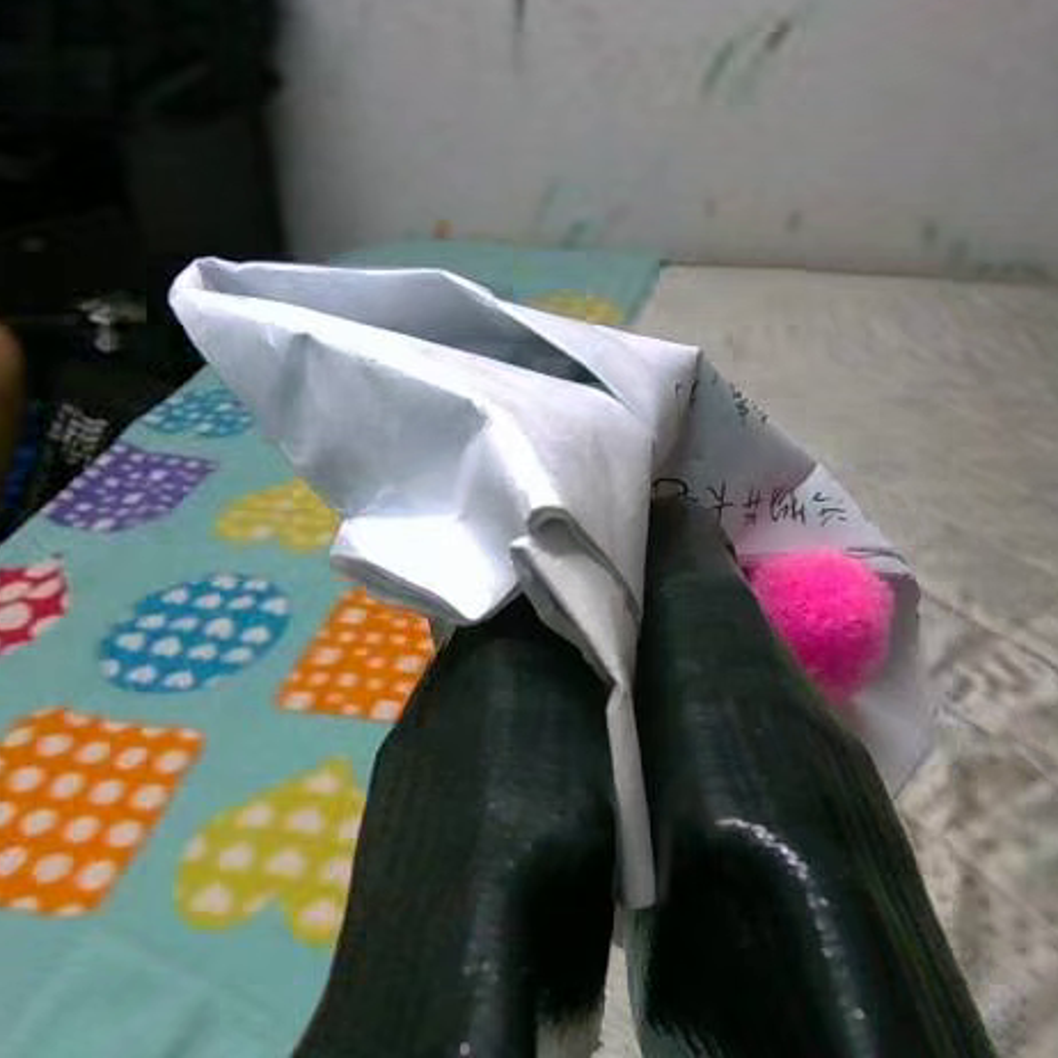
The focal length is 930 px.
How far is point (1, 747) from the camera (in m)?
0.577
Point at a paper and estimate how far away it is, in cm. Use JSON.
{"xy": [491, 440], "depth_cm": 7.3}
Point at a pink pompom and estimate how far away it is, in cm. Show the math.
Pixel: (825, 601)
Opposite edges: (792, 553), (876, 670)
Size in pixels = √((876 − 792)² + (670 − 553)²) = 144 px
Physical size ≈ 1.6 cm
Depth = focal length × physical size / size in pixels = 930 × 1.6 / 144 = 10.3 cm
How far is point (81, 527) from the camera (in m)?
0.781
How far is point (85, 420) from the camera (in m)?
1.204
